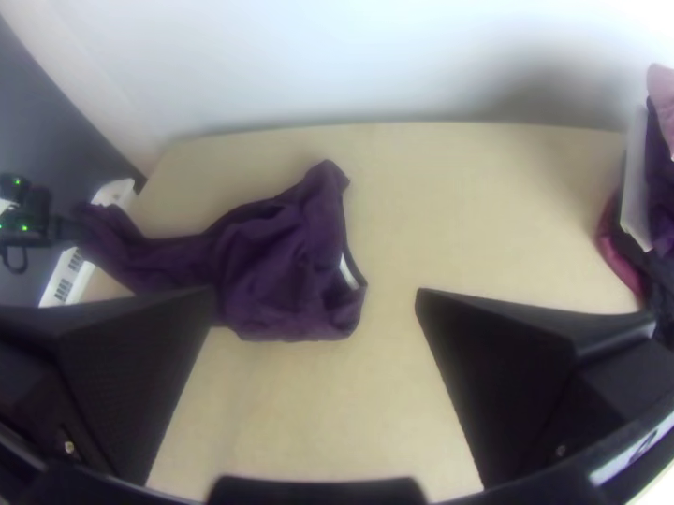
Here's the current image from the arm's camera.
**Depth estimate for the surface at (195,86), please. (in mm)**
727

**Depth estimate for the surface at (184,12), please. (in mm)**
497

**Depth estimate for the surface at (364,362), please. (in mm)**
333

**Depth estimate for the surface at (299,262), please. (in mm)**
406

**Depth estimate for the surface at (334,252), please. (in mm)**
383

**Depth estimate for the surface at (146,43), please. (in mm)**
608

